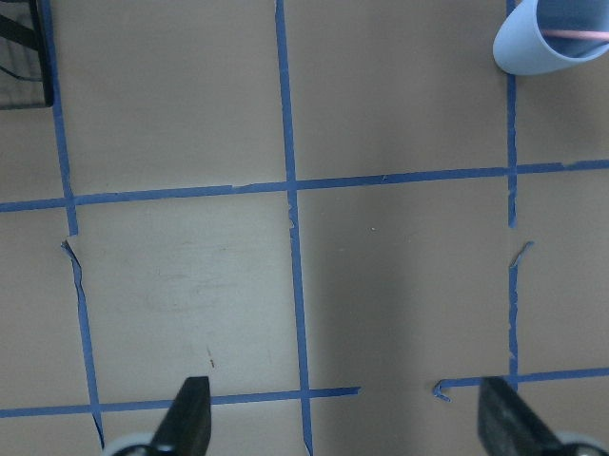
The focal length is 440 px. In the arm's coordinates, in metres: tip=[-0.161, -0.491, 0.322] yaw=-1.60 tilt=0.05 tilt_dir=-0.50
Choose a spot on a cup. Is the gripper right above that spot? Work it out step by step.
Cup: pixel (523, 52)
Spot straight below the gripper: (314, 260)
Gap right in the picture ≈ 0.191 m
Gap up in the picture ≈ 0.198 m
Picture right, in the arm's axes = (cos(yaw), sin(yaw)) = (cos(-1.60), sin(-1.60)) = (-0.029, -1.000)
Picture up, in the arm's axes = (-sin(yaw), cos(yaw)) = (1.000, -0.029)
Move = gap right × picture right + gap up × picture up = 0.191 × (-0.029, -1.000) + 0.198 × (1.000, -0.029) = (0.192, -0.197) m
Goal = tip + move = (-0.161, -0.491) + (0.192, -0.197) = (0.031, -0.688) m
Length of the move = √(0.192² + (-0.197)²) = 0.275 m
Lined up (within 0.02 m)? 0.275 ≥ 0.02, so no
